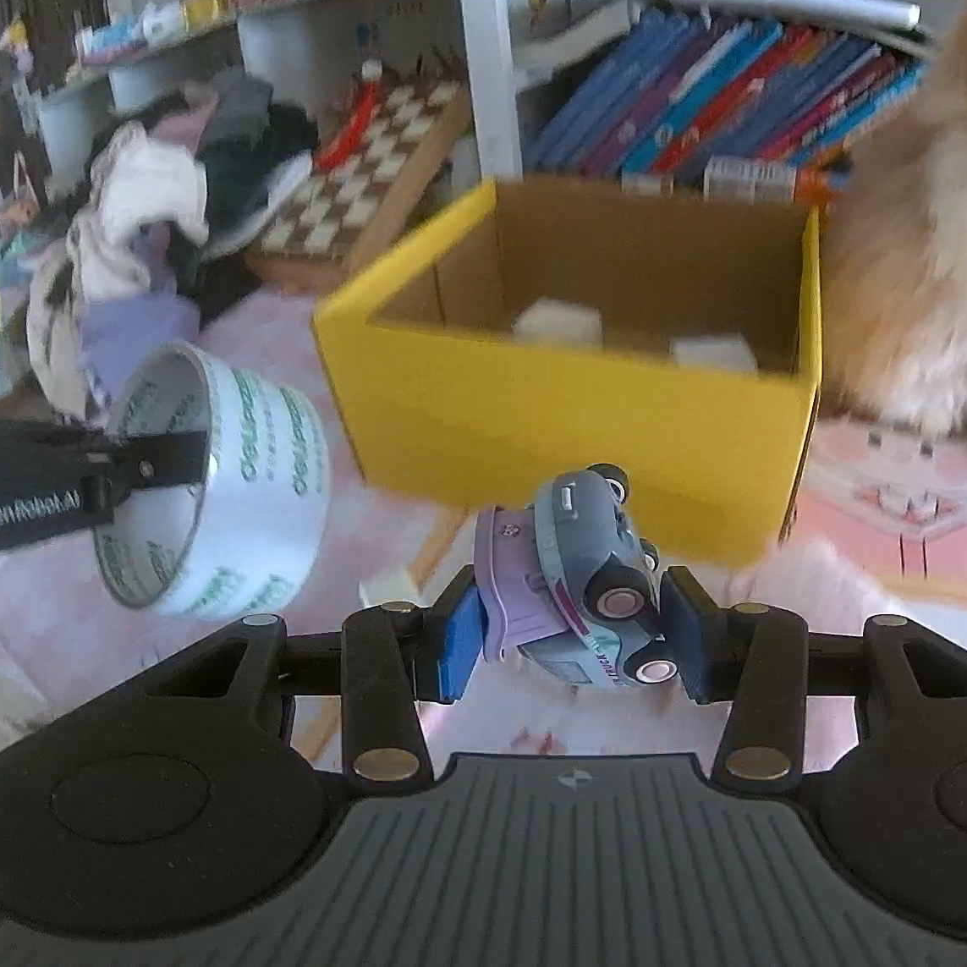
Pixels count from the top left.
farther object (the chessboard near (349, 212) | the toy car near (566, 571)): the chessboard
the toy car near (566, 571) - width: 3.5 centimetres
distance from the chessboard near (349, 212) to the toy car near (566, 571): 53.2 centimetres
